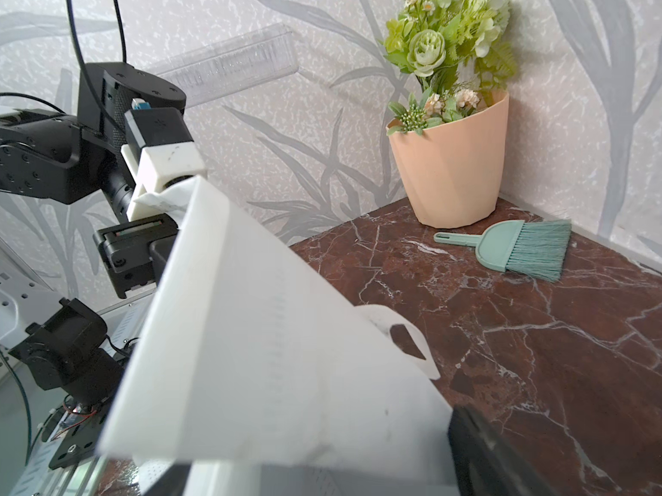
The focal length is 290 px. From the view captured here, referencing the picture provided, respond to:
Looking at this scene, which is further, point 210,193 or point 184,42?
point 184,42

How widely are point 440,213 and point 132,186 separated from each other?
0.444 meters

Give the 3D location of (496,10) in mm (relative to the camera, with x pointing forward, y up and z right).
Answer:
(409, 321, 242)

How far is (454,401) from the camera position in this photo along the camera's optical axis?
11.30 inches

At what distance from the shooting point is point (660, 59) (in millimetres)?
288

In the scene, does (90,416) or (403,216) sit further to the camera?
(403,216)

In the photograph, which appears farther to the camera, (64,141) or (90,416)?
(90,416)

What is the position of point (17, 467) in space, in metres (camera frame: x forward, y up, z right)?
(0.425, -0.283, -0.431)

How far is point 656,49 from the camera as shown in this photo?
288 mm

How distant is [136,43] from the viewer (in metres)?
0.563

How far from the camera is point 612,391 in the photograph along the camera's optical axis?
0.795 ft

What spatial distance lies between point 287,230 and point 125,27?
469 mm

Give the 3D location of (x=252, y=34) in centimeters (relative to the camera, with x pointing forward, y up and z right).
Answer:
(58.3, 39.0, -15.1)

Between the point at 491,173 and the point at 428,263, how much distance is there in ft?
0.574

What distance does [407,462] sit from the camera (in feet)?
0.254

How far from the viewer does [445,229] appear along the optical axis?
0.531 m

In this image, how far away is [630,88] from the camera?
1.057 feet

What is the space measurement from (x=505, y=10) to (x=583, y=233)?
336mm

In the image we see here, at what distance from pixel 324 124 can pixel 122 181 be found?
478mm

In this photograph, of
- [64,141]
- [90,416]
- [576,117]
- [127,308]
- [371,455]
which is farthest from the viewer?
[127,308]

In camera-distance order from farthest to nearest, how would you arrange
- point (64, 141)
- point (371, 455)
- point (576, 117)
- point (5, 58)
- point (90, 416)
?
1. point (5, 58)
2. point (90, 416)
3. point (576, 117)
4. point (64, 141)
5. point (371, 455)

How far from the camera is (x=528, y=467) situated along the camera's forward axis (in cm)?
6.4

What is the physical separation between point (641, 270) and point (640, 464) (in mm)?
225
